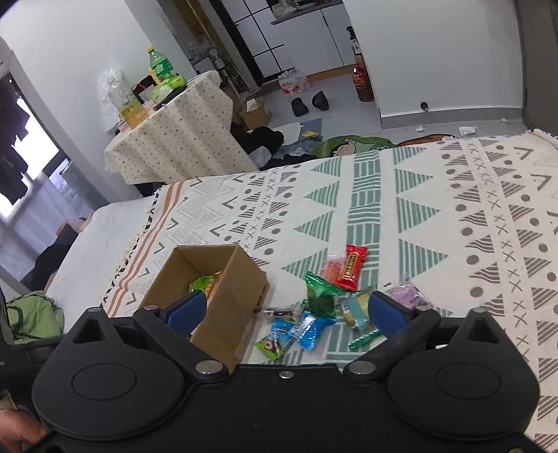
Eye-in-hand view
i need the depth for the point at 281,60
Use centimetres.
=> 271.0 centimeters
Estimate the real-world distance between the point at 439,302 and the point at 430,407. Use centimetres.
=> 29.0 centimeters
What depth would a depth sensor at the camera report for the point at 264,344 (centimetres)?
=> 32.2 centimeters
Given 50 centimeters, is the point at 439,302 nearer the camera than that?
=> Yes
